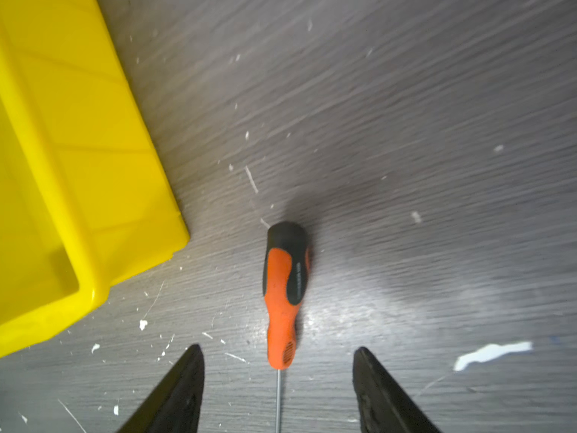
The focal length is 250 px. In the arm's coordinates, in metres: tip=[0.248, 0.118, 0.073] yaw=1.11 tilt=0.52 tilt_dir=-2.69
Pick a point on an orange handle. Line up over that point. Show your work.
Orange handle: pixel (285, 299)
Spot straight below the gripper: (323, 287)
Gap right in the image ~ -0.014 m
Gap up in the image ~ 0.002 m
Image right, in the arm's axes = (cos(yaw), sin(yaw)) = (cos(1.11), sin(1.11)) = (0.445, 0.896)
Image up, in the arm's axes = (-sin(yaw), cos(yaw)) = (-0.896, 0.445)
Move = gap right * image right + gap up * image up = -0.014 * (0.445, 0.896) + 0.002 * (-0.896, 0.445) = (-0.008, -0.012) m
New position = tip + move = (0.248, 0.118) + (-0.008, -0.012) = (0.240, 0.106) m
Distance to move = sqrt((-0.008)**2 + (-0.012)**2) = 0.014 m
Lined up before moving (within 0.02 m)? 0.014 < 0.02, so yes
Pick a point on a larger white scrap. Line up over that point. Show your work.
Larger white scrap: pixel (492, 354)
Spot straight below the gripper: (323, 287)
Gap right in the image ~ 0.082 m
Gap up in the image ~ -0.019 m
Image right, in the arm's axes = (cos(yaw), sin(yaw)) = (cos(1.11), sin(1.11)) = (0.445, 0.896)
Image up, in the arm's axes = (-sin(yaw), cos(yaw)) = (-0.896, 0.445)
Move = gap right * image right + gap up * image up = 0.082 * (0.445, 0.896) + (-0.019) * (-0.896, 0.445) = (0.054, 0.065) m
New position = tip + move = (0.248, 0.118) + (0.054, 0.065) = (0.302, 0.183) m
Distance to move = sqrt(0.054**2 + 0.065**2) = 0.085 m
Lined up before moving (within 0.02 m)? 0.085 >= 0.02, so no
